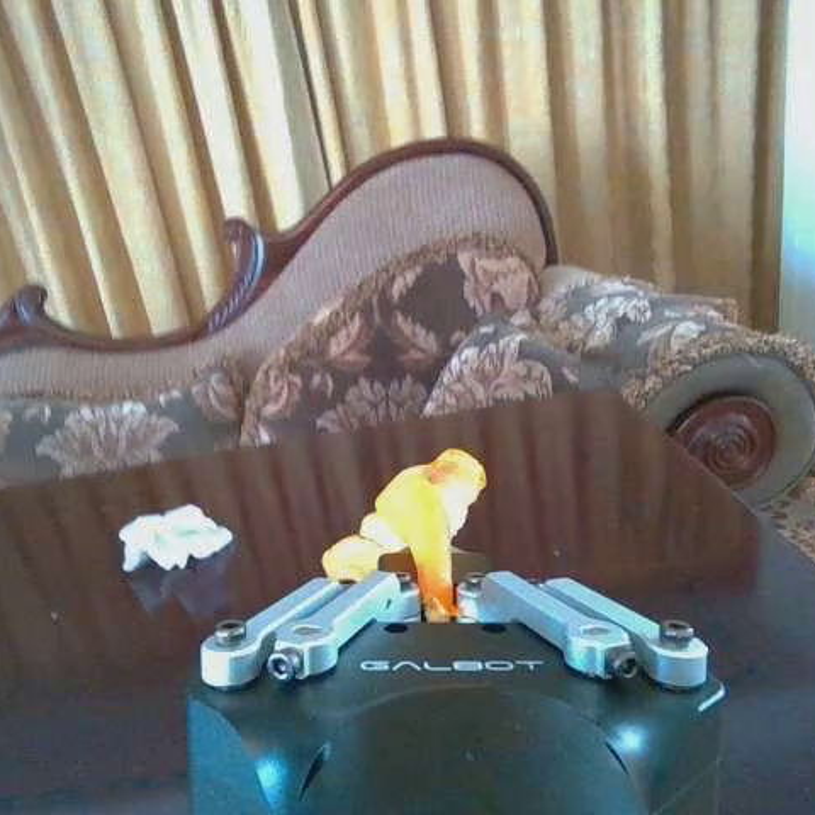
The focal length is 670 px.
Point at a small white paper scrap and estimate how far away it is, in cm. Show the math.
Pixel: (175, 535)
Endpoints: (122, 552), (224, 526)
Span in pixels = sqrt((224 - 122)**2 + (552 - 526)**2) = 105 px
Actual span ~ 6.8 cm
Distance from the camera = focal length * actual span / span in pixels = 670 * 6.8 / 105 = 43.4 cm
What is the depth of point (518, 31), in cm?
207.9
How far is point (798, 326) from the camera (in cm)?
191.2
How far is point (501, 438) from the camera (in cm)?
55.3
